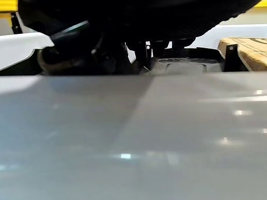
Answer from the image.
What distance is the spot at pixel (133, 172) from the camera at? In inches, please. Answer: Around 1.8 inches
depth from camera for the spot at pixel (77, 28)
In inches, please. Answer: Around 2.5 inches
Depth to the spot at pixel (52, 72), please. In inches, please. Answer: Around 2.8 inches
